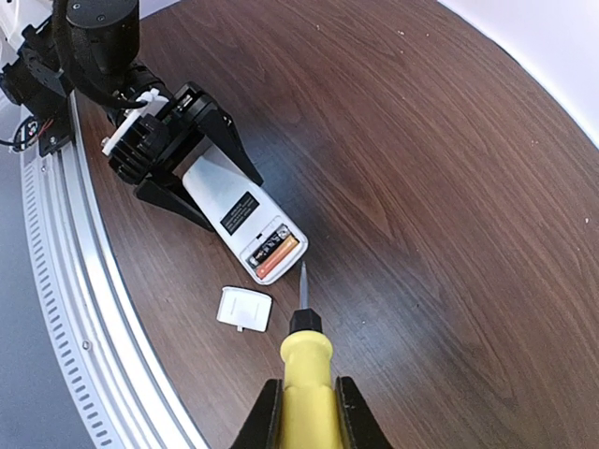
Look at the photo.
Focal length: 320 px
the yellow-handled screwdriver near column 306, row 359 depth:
9.5 centimetres.
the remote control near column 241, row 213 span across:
5.2 centimetres.
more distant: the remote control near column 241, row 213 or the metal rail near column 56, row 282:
The metal rail.
